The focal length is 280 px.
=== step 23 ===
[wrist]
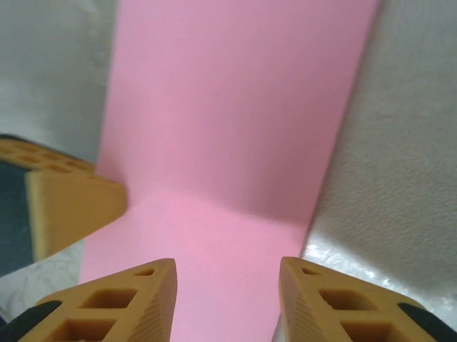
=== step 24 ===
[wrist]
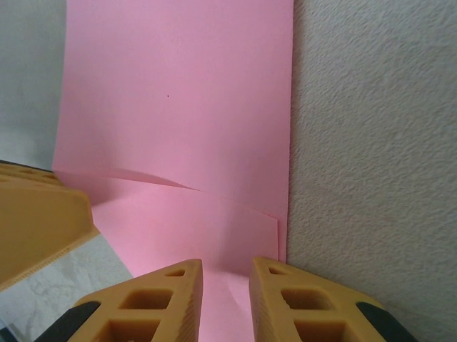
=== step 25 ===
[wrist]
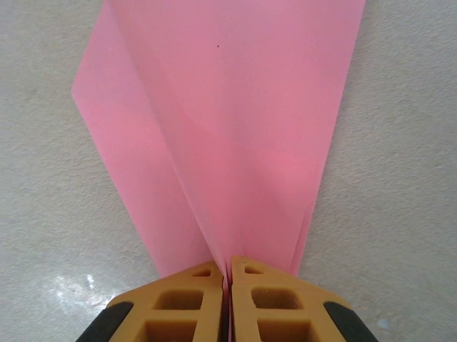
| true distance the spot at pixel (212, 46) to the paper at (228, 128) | 0.03 metres |
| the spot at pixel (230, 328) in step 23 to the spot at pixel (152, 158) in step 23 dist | 0.10 metres |
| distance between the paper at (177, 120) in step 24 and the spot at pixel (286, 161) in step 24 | 0.04 metres |
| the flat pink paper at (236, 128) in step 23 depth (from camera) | 0.12 metres |
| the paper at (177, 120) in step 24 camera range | 0.10 metres |
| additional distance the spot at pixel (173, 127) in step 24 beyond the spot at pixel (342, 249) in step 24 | 0.03 metres |
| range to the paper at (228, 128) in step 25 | 0.10 metres |
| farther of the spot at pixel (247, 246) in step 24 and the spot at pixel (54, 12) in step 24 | The spot at pixel (54, 12) in step 24 |
